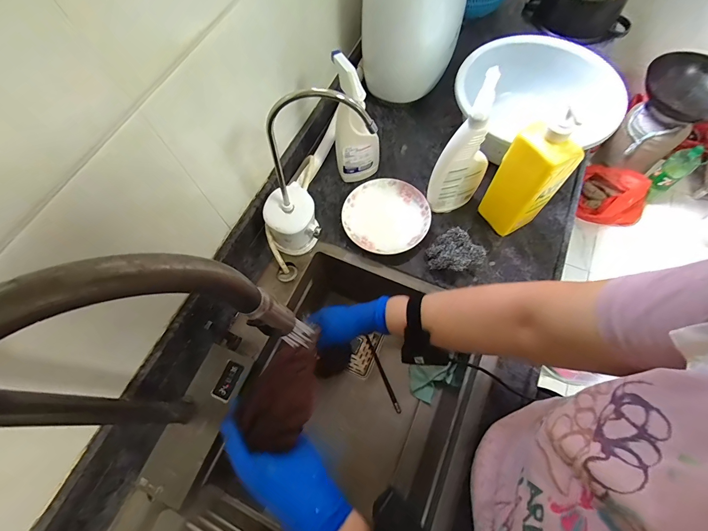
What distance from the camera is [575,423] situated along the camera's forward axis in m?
0.254

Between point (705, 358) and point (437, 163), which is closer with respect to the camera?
point (705, 358)

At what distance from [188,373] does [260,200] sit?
13.60 inches

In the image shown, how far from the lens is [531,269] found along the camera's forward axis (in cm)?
62.9

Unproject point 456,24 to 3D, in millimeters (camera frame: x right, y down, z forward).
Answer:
(220, -519, 715)

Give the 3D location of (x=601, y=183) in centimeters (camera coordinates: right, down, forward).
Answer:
(110.6, -36.7, 148.4)

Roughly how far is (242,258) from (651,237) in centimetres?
169.8

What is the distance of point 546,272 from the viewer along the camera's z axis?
624mm

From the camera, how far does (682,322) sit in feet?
0.762

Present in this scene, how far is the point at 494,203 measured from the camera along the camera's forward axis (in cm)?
63.4

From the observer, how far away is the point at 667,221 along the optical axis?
142.8cm

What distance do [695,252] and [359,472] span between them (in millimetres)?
1715

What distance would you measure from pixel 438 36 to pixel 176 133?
1.927 feet

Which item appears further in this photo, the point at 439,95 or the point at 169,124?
the point at 439,95

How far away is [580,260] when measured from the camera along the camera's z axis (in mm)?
1438

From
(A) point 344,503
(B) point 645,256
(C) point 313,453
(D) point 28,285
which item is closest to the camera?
(D) point 28,285

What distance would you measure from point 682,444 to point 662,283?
0.415 ft

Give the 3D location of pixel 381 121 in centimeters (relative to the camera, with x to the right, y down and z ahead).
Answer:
(6.6, -34.1, 78.8)

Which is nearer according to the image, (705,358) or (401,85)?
(705,358)

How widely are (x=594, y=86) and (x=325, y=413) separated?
2.944ft

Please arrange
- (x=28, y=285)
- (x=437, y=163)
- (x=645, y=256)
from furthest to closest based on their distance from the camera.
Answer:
1. (x=645, y=256)
2. (x=437, y=163)
3. (x=28, y=285)

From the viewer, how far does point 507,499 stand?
1.017 ft

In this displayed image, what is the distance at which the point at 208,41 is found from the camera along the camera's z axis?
0.429m
